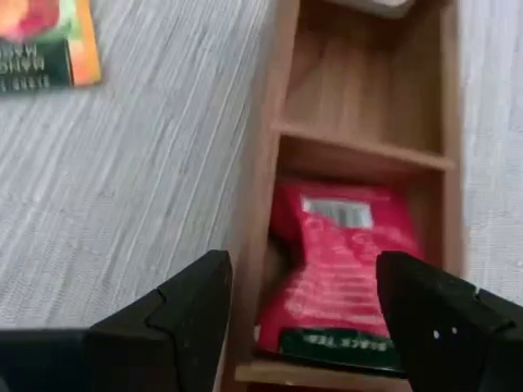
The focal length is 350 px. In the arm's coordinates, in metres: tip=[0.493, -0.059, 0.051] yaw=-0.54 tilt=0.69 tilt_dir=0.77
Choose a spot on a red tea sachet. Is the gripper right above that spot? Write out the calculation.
Red tea sachet: pixel (339, 271)
Going straight down, the gripper lands at: (286, 265)
Gap right in the image ≈ 0.018 m
Gap up in the image ≈ -0.002 m
Image right, in the arm's axes = (cos(yaw), sin(yaw)) = (cos(-0.54), sin(-0.54)) = (0.858, -0.514)
Image up, in the arm's axes = (-sin(yaw), cos(yaw)) = (0.514, 0.858)
Move = gap right · image right + gap up · image up = 0.018 · (0.858, -0.514) + (-0.002) · (0.514, 0.858) = (0.014, -0.011) m
Target = tip + move = (0.493, -0.059) + (0.014, -0.011) = (0.507, -0.070) m
Distance to move = √(0.014² + (-0.011)²) = 0.018 m
Lined up (within 0.02 m)? 0.018 < 0.02, so yes
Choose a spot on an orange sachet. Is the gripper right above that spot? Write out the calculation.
Orange sachet: pixel (13, 44)
Going straight down, the gripper lands at: (286, 265)
Gap right in the image ≈ -0.117 m
Gap up in the image ≈ 0.094 m
Image right, in the arm's axes = (cos(yaw), sin(yaw)) = (cos(-0.54), sin(-0.54)) = (0.858, -0.514)
Image up, in the arm's axes = (-sin(yaw), cos(yaw)) = (0.514, 0.858)
Move = gap right · image right + gap up · image up = -0.117 · (0.858, -0.514) + 0.094 · (0.514, 0.858) = (-0.052, 0.141) m
Target = tip + move = (0.493, -0.059) + (-0.052, 0.141) = (0.441, 0.082) m
Distance to move = √((-0.052)² + 0.141²) = 0.150 m
Lined up (within 0.02 m)? 0.150 ≥ 0.02, so no
